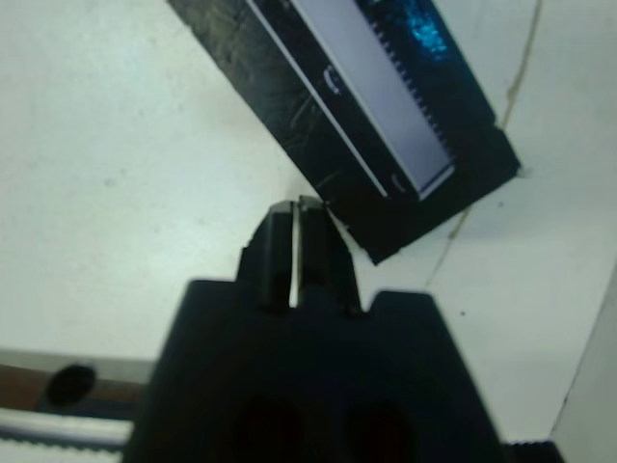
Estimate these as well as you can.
Quick one: depth of the lid at x=357, y=107?
A: 855 millimeters
B: 190 millimeters
C: 403 millimeters
D: 90 millimeters
D: 90 millimeters

Quick one: depth of the spot at pixel x=225, y=386?
A: 41 millimeters
B: 19 millimeters
A: 41 millimeters

Quick one: depth of the spot at pixel x=149, y=270?
A: 126 millimeters
B: 73 millimeters
C: 42 millimeters
D: 219 millimeters
A: 126 millimeters

Quick one: depth of the spot at pixel x=242, y=244?
A: 60 millimeters
B: 30 millimeters
C: 242 millimeters
D: 121 millimeters
D: 121 millimeters

Quick one: depth of the spot at pixel x=80, y=95?
A: 39 millimeters
B: 63 millimeters
C: 24 millimeters
D: 101 millimeters
D: 101 millimeters

Quick one: depth of the spot at pixel x=495, y=80?
A: 48 millimeters
B: 97 millimeters
B: 97 millimeters

